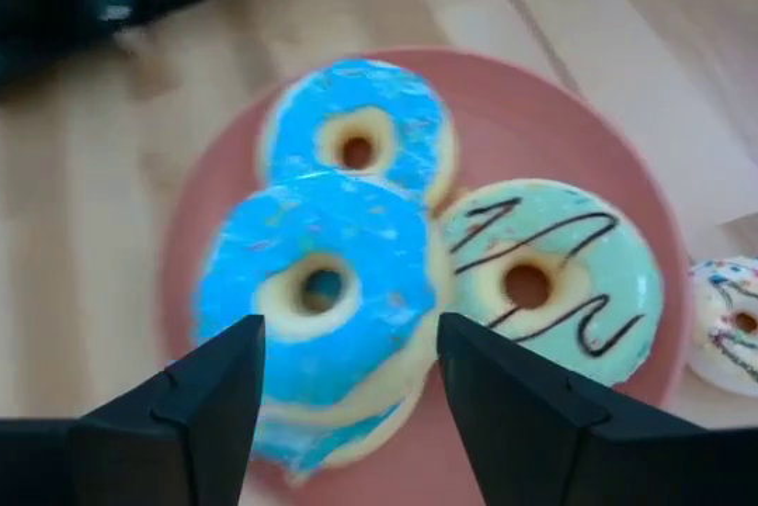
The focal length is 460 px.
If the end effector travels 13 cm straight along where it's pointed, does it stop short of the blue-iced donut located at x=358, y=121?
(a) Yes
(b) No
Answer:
b
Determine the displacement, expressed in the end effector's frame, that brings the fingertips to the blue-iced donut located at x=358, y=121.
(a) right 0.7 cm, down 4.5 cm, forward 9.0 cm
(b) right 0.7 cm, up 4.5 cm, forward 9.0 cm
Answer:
b
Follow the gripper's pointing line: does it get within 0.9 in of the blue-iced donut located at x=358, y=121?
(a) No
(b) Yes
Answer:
a
